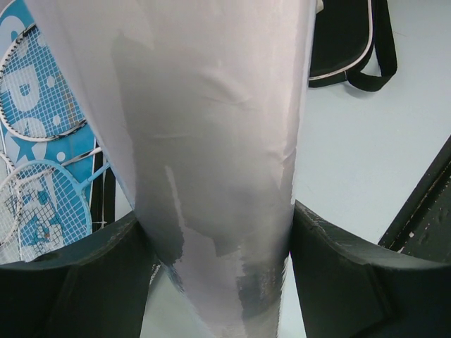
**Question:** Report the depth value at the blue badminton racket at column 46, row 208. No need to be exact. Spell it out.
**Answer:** Four hundred sixty-one millimetres.

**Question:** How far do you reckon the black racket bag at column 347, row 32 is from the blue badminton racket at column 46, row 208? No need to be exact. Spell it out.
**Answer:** Five hundred fifteen millimetres.

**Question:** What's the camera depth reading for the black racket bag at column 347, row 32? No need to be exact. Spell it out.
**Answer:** Three hundred six millimetres.

